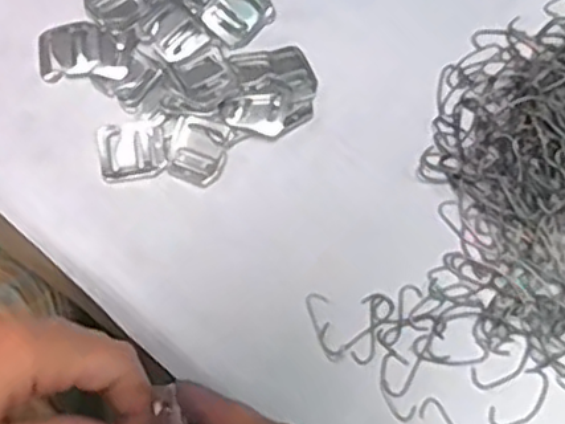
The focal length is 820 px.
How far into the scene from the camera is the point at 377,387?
41.2cm

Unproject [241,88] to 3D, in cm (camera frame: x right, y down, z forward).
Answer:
(-2.2, -6.6, 43.1)

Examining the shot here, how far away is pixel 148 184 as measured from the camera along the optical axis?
0.423 m

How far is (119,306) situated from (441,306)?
162 millimetres

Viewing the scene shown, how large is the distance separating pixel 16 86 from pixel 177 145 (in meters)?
0.095

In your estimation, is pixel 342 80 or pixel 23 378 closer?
pixel 23 378

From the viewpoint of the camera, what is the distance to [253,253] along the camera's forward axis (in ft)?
1.393

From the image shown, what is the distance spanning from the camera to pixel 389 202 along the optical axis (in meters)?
0.440

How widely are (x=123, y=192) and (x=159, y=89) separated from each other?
2.31 inches

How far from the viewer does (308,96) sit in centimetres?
44.3

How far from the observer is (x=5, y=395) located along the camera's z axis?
11.27 inches

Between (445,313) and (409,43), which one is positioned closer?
(445,313)

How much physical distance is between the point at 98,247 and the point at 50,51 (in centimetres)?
11.2

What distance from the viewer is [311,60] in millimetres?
451

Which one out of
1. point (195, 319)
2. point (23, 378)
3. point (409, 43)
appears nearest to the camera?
point (23, 378)

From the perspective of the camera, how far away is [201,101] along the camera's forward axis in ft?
1.407

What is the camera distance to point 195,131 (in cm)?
42.8

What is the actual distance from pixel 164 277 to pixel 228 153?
73 mm

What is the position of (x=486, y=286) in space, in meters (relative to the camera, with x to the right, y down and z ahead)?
(0.102, 0.037, 0.432)

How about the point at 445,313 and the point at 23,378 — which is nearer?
the point at 23,378

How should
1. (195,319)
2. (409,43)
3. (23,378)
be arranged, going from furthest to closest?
(409,43)
(195,319)
(23,378)

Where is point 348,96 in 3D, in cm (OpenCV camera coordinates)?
(3.5, -6.4, 45.1)

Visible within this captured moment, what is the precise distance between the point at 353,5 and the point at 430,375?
0.207m
